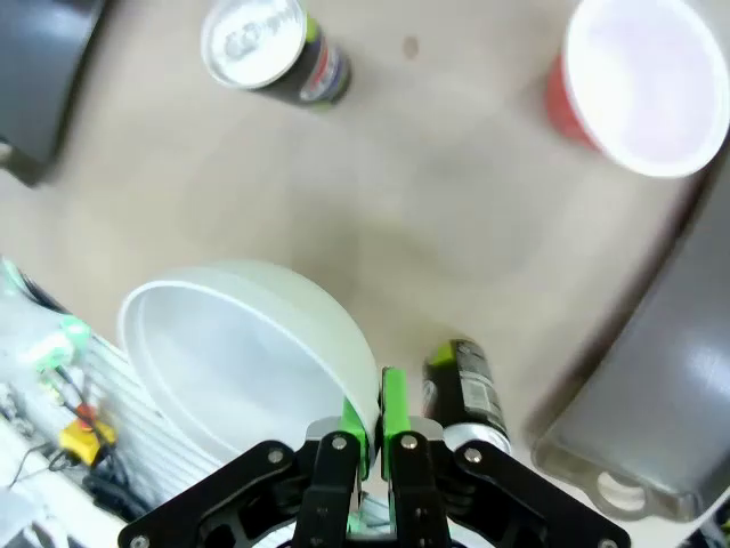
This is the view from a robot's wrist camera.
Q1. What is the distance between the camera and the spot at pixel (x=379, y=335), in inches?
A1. About 12.6 in

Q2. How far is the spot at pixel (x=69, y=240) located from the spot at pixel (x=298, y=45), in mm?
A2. About 330 mm

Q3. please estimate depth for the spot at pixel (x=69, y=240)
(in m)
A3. About 0.337 m

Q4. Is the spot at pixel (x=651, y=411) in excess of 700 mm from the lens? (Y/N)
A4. N

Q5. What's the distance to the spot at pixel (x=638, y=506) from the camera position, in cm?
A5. About 32.0 cm

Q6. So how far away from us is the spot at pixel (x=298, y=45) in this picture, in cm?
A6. About 15.8 cm

